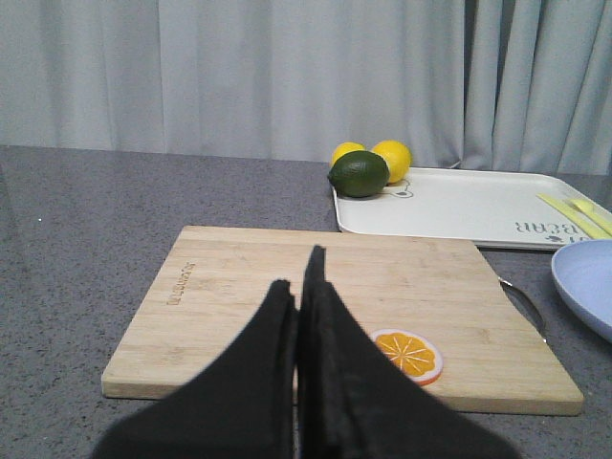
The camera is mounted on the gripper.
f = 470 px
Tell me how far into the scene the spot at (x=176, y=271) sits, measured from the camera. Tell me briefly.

0.447 m from the camera.

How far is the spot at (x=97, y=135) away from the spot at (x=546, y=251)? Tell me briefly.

About 0.727 m apart.

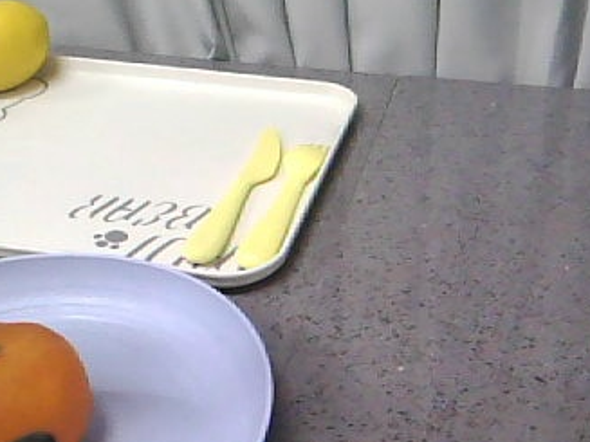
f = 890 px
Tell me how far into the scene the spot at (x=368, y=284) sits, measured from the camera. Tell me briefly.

0.491 m from the camera.

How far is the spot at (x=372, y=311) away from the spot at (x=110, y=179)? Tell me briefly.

About 0.213 m apart.

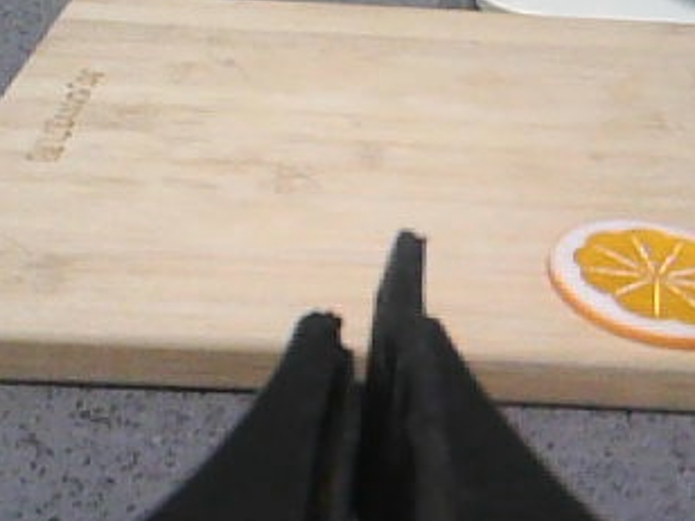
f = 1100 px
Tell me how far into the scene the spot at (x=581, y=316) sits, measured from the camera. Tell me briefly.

0.295 m from the camera.

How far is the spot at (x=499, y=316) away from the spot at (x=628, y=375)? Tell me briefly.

About 0.036 m apart.

